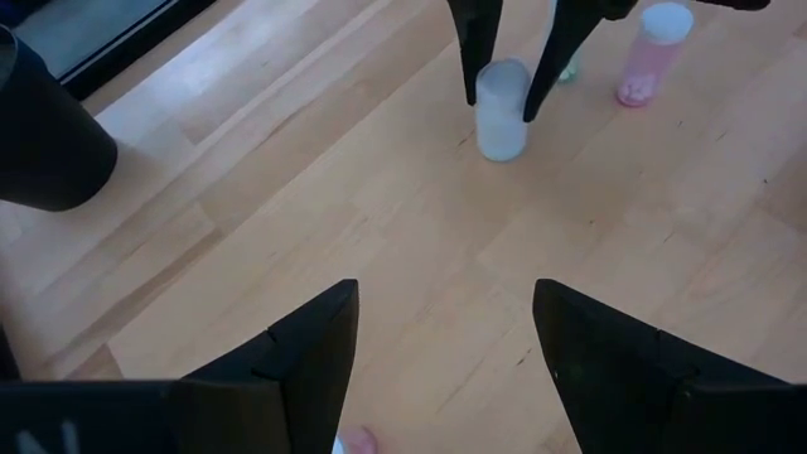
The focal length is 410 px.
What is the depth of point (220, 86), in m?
0.365
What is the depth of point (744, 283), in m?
0.224
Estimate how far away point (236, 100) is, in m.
0.354
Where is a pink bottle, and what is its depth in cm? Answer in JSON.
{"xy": [668, 20], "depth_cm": 22.9}
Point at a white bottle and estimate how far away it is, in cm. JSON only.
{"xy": [502, 80], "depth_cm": 23.3}
